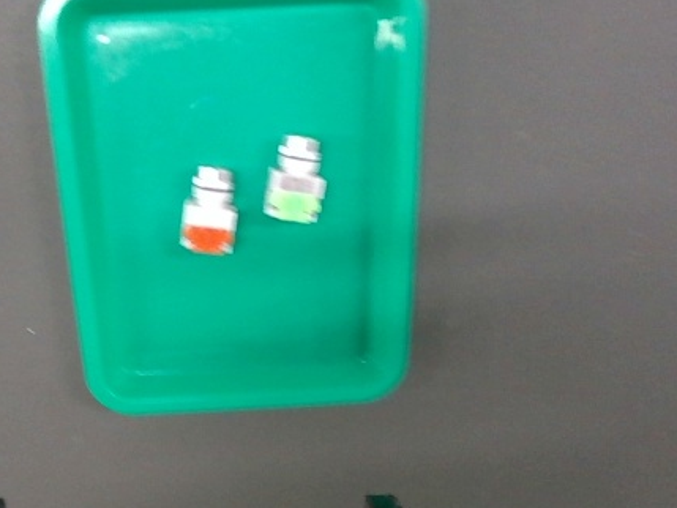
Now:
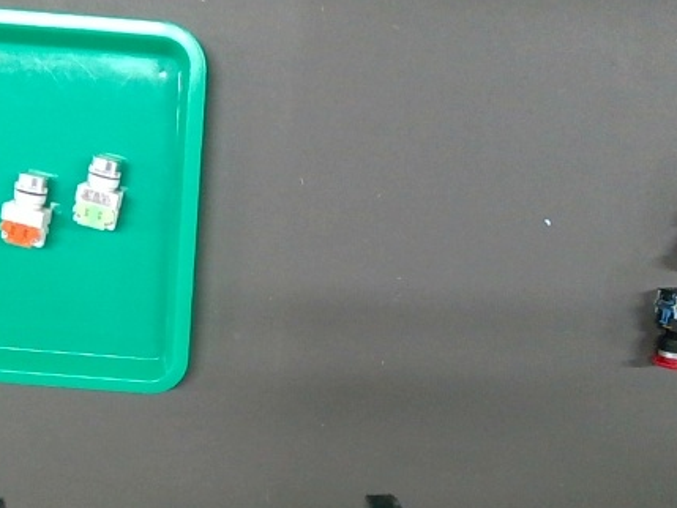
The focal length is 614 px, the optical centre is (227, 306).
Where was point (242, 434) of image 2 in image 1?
[457, 431]
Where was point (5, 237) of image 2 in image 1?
[188, 245]
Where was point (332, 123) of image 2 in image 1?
[560, 60]
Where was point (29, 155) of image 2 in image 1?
[202, 144]
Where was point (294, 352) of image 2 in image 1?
[516, 332]
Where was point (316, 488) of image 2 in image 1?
[541, 479]
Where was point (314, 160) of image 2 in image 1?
[539, 106]
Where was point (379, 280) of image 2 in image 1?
[614, 237]
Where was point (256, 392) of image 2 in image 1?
[473, 382]
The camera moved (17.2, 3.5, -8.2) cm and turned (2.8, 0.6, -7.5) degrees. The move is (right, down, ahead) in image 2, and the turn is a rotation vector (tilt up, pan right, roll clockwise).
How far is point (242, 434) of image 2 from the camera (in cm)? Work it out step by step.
Match in image 1: (457, 431)
Lens distortion: small
Without the rotation = (457, 431) rotated by (-2.8, -0.6, 7.5) degrees = (432, 491)
Disparity in x = 432 − 242 = 190 px
Pixels from centre = 432 − 227 = 205 px
Depth = (focal length × move right − pixels from centre × move ahead) / disparity = (614 × 17.2 − 205 × (-8.2)) / 190 = (10560.8 − (-1681)) / 190 = 12241.8 / 190 = 64.4 cm
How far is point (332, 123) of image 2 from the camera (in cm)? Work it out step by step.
Match in image 1: (560, 60)
Lens distortion: small
Without the rotation = (560, 60) rotated by (-2.8, -0.6, 7.5) degrees = (573, 139)
Disparity in x = 573 − 332 = 241 px
Pixels from centre = 573 − 227 = 346 px
Depth = (focal length × move right − pixels from centre × move ahead) / disparity = (614 × 17.2 − 346 × (-8.2)) / 241 = (10560.8 − (-2837.2)) / 241 = 13398 / 241 = 55.6 cm
